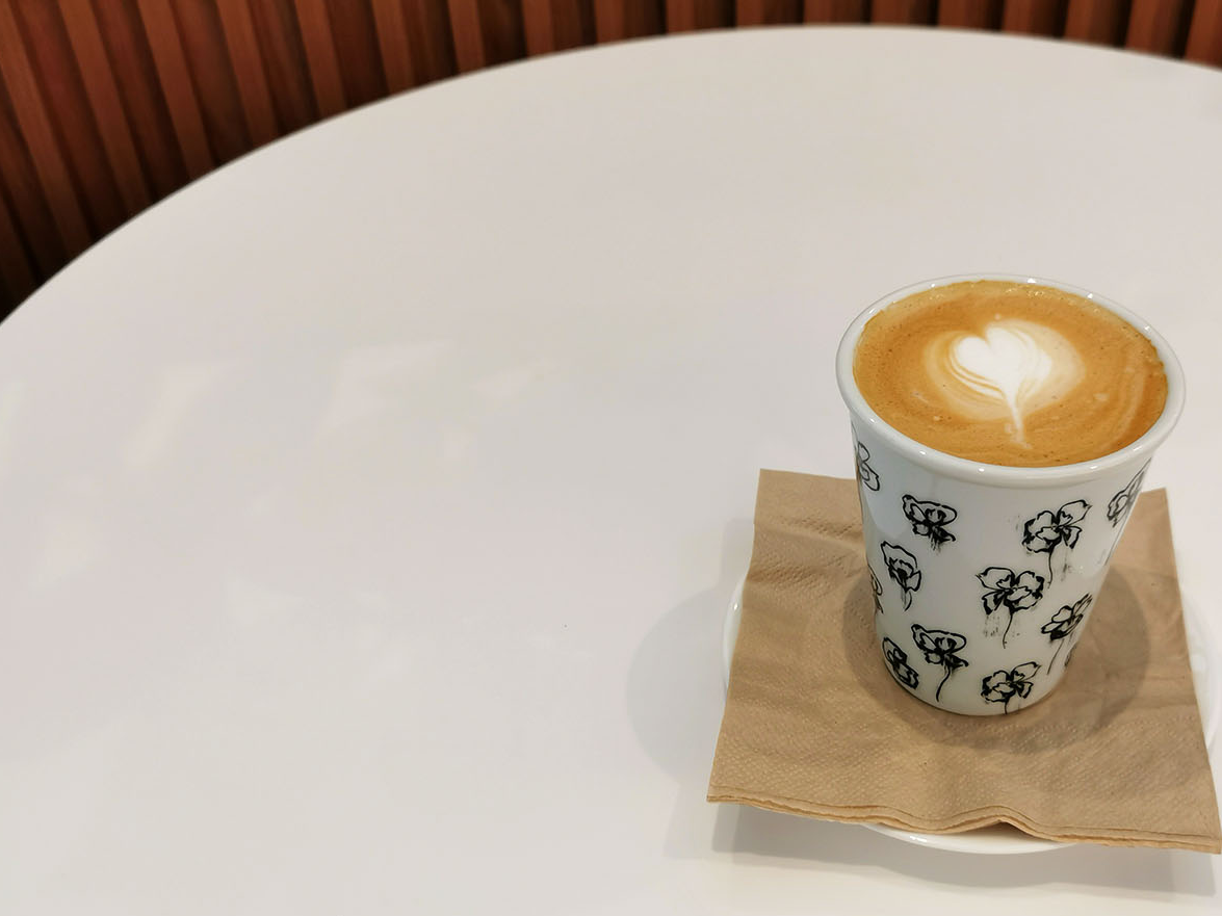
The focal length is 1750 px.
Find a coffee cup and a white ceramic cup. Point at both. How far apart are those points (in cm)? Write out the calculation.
Coffee cup: pixel (995, 518), depth ≈ 43.2 cm
White ceramic cup: pixel (989, 543), depth ≈ 43.9 cm
Difference across the image ≈ 0.7 cm
Depth difference = 43.9 - 43.2 = 0.7 cm
Distance = √(difference across the image² + depth difference²) = √(0.7² + 0.7²) = 1.0 cm
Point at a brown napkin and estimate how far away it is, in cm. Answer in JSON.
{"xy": [942, 756], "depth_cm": 45.9}
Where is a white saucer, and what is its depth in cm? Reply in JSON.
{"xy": [1004, 831], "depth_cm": 43.6}
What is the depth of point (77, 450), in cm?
54.8
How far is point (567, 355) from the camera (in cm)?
60.9
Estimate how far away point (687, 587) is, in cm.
52.1
